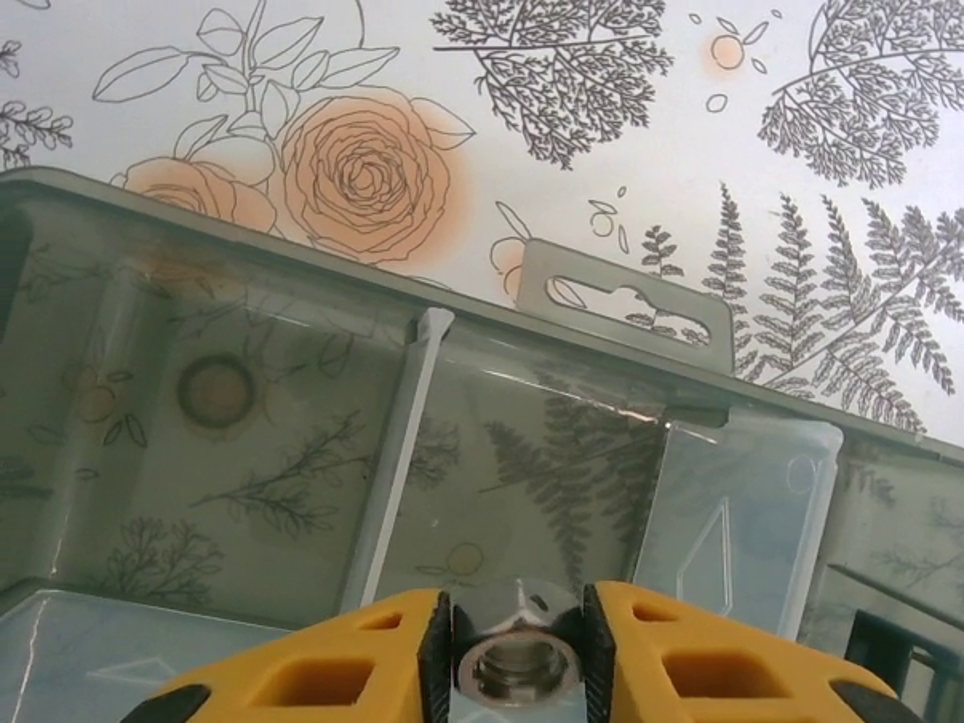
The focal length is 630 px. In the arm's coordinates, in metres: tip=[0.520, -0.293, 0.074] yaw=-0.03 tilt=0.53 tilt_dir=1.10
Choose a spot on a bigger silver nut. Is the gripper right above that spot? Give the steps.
Bigger silver nut: at (517, 631)
Spot straight below the gripper: (517, 618)
Gap right in the picture ≈ -0.002 m
Gap up in the picture ≈ 0.001 m
Picture right, in the arm's axes = (cos(yaw), sin(yaw)) = (cos(-0.03), sin(-0.03)) = (1.000, -0.030)
Picture up, in the arm's axes = (-sin(yaw), cos(yaw)) = (0.030, 1.000)
Move = gap right × picture right + gap up × picture up = -0.002 × (1.000, -0.030) + 0.001 × (0.030, 1.000) = (-0.002, 0.001) m
Goal = tip + move = (0.520, -0.293) + (-0.002, 0.001) = (0.518, -0.292) m
Length of the move = √((-0.002)² + 0.001²) = 0.002 m
Lined up (within 0.02 m)? 0.002 < 0.02, so yes
